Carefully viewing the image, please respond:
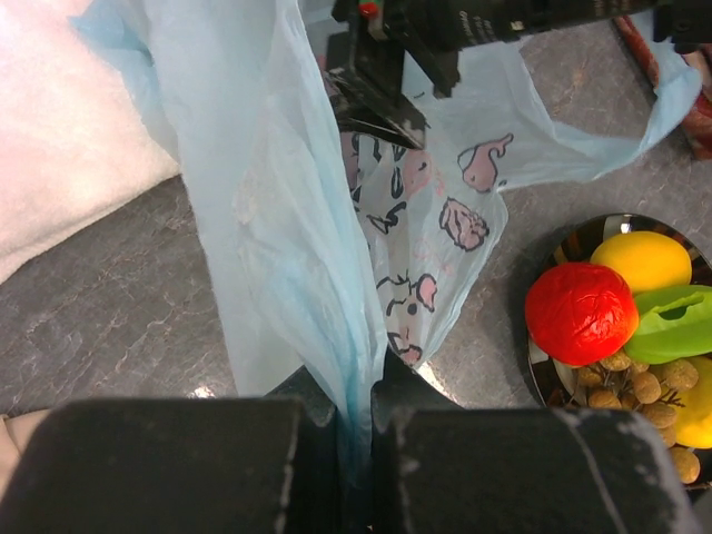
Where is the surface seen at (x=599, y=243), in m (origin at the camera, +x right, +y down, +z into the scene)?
(0.218, -0.023, 0.398)

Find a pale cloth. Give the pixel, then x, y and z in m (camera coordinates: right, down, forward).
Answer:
(67, 134), at (-0.197, -0.090, 0.288)

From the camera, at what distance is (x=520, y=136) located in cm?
33.4

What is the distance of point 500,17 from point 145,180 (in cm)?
24.9

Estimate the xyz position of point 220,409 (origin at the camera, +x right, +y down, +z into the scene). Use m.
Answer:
(-0.011, 0.011, 0.035)

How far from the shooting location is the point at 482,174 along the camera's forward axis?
34.0 centimetres

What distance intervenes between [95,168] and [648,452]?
1.120 ft

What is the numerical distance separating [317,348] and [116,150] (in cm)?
27.6

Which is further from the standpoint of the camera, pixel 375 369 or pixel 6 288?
pixel 6 288

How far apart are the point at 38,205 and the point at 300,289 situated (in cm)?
27.5

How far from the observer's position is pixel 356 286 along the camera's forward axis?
0.10 meters

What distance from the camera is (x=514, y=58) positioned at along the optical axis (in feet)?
1.09

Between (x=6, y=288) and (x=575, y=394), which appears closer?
(x=6, y=288)

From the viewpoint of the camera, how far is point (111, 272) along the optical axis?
1.065 feet

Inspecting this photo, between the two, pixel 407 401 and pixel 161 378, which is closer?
pixel 407 401

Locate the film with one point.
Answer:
(334, 278)

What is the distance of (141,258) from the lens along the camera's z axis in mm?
330

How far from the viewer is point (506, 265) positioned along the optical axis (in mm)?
396

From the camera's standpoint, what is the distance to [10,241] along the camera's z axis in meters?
0.28
